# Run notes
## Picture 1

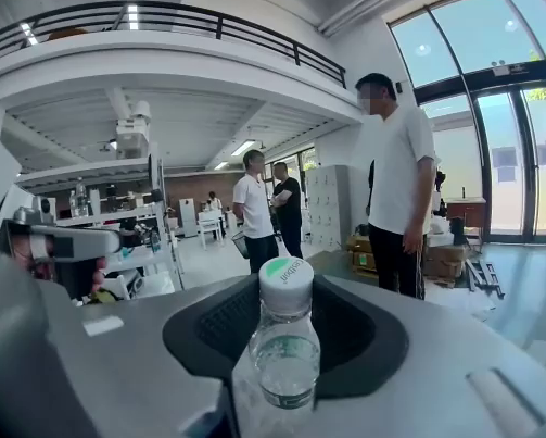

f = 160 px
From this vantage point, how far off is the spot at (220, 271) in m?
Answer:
3.02
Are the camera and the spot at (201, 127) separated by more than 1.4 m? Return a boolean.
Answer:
True
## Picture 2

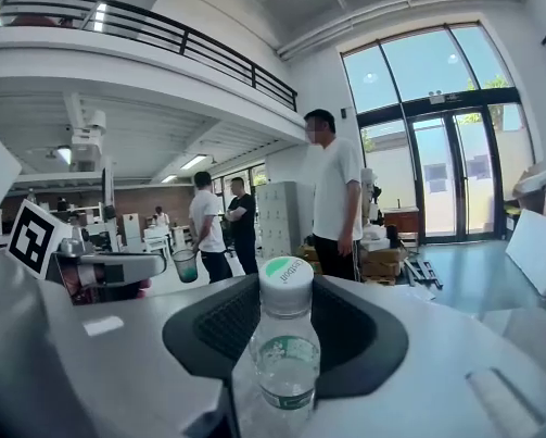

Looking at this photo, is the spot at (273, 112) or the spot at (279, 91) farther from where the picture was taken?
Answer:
spot at (279, 91)
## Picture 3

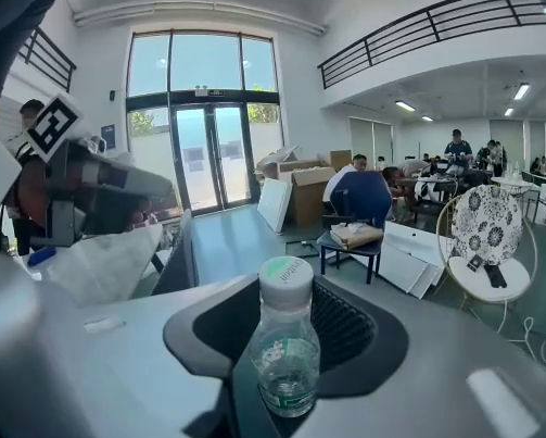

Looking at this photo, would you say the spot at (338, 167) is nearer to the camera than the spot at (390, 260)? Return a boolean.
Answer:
False
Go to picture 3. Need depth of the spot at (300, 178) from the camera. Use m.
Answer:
2.10
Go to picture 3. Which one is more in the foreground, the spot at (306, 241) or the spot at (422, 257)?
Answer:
spot at (422, 257)
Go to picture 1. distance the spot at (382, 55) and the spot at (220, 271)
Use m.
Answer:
5.02
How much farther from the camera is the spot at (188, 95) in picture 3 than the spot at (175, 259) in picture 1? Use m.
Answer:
0.77
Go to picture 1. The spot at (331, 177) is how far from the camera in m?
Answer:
2.91
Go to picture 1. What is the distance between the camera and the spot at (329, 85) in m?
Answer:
1.83
